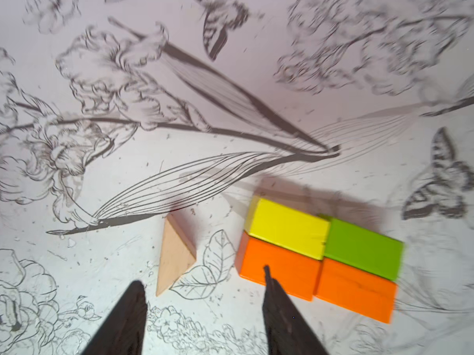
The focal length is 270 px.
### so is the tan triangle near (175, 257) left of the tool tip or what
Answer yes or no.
Yes

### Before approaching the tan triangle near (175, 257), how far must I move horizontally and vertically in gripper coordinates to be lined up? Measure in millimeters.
Left 26 mm, then down 90 mm

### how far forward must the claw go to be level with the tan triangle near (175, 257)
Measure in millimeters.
97 mm

